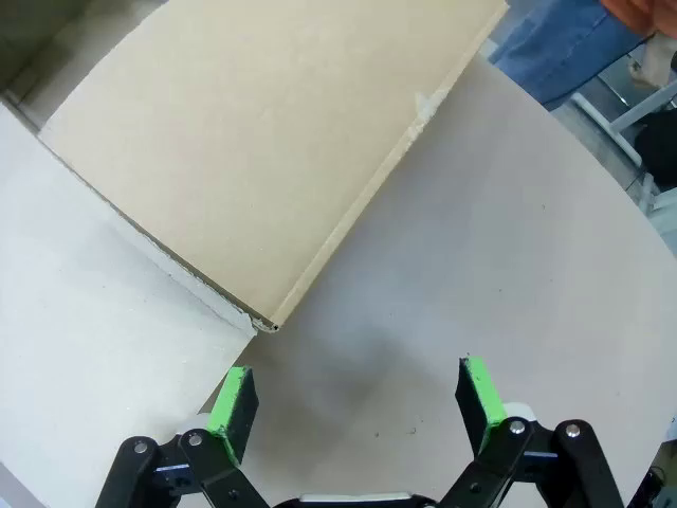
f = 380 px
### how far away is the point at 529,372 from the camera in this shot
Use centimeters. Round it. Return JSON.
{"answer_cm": 26}

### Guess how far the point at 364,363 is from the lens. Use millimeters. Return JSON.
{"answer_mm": 249}

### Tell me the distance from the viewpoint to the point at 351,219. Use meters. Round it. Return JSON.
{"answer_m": 0.15}

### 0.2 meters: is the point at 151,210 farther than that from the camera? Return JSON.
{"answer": false}

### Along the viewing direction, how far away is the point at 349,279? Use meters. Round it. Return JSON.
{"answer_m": 0.26}

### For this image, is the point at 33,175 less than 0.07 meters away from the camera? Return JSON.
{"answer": false}

